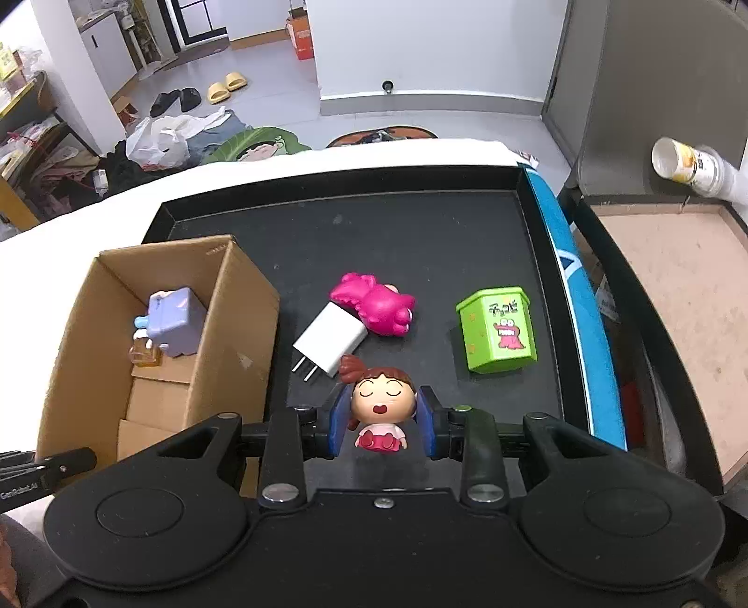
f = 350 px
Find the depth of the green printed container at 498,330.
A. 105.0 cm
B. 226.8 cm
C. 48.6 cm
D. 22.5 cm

D. 22.5 cm

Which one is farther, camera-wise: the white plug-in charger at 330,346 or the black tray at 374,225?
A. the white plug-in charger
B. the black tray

B. the black tray

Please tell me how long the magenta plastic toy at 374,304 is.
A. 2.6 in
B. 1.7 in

A. 2.6 in

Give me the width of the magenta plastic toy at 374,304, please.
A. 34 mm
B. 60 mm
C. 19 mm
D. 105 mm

A. 34 mm

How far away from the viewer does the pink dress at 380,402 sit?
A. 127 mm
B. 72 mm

A. 127 mm

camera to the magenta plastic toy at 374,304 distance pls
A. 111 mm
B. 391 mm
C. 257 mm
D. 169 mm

C. 257 mm

